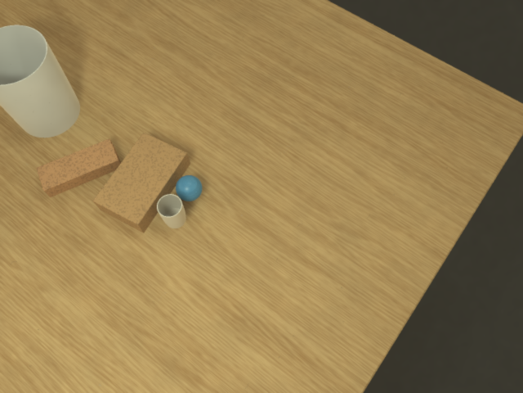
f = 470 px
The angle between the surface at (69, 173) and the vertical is 90°.
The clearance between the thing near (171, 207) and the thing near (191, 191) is 0.9 cm.
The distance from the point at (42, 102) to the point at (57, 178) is 11.4 cm.
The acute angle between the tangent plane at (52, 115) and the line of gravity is 2°.
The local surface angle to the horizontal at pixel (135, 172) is 0°.
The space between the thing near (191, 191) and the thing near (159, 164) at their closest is 0.8 cm.
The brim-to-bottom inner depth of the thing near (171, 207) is 4.5 cm.
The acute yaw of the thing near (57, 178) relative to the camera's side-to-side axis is 26°.
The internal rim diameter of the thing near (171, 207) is 3.4 cm.
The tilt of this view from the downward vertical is 25°.
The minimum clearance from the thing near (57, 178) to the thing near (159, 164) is 1.2 cm.
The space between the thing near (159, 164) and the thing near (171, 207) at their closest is 1.2 cm.
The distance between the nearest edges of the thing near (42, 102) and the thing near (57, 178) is 6.1 cm.
